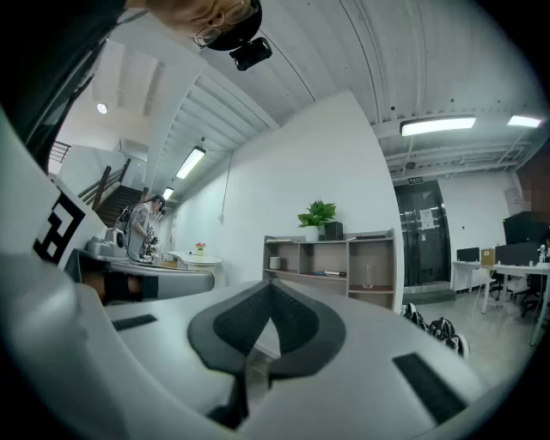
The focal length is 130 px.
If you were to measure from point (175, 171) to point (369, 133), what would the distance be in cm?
369.6

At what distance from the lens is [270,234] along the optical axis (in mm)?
1180

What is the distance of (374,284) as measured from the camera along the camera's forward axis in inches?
23.67

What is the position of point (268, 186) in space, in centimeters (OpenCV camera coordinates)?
(-5.9, -31.6, 132.9)

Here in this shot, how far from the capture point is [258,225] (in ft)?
4.28

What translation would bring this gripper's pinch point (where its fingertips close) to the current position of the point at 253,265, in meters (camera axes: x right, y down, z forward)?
(-0.203, 0.434, 1.127)

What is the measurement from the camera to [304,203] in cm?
102.3

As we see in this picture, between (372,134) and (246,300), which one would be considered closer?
(246,300)

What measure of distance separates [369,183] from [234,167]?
1836mm

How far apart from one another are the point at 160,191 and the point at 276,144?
14.621 feet

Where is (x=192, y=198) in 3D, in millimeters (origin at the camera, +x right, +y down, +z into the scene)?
(-2190, -507, 3098)

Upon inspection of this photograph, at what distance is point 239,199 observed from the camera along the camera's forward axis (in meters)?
1.62

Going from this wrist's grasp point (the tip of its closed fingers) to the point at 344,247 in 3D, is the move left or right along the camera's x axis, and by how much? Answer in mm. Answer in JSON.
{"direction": "right", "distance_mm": 461}

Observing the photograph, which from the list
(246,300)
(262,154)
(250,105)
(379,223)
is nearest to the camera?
(246,300)

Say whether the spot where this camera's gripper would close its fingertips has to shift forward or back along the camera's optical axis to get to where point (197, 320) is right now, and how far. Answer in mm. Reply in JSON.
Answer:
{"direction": "back", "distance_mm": 63}

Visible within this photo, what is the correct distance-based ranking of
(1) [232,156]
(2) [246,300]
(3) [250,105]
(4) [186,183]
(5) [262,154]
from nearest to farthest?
(2) [246,300], (3) [250,105], (5) [262,154], (1) [232,156], (4) [186,183]

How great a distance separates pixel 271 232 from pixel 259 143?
128.6 centimetres

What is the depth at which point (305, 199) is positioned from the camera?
40.32 inches

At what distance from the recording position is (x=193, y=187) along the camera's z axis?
322.0 centimetres

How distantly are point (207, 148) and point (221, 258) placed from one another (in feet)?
6.38

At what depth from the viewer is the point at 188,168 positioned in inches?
79.55

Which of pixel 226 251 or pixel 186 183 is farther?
pixel 186 183

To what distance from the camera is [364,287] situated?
1.928ft

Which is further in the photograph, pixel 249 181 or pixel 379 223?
pixel 249 181

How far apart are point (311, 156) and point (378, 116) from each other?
1351mm

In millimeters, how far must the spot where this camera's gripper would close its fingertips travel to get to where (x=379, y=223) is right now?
854

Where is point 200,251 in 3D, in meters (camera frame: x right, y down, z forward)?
(-1.043, 0.487, 1.661)
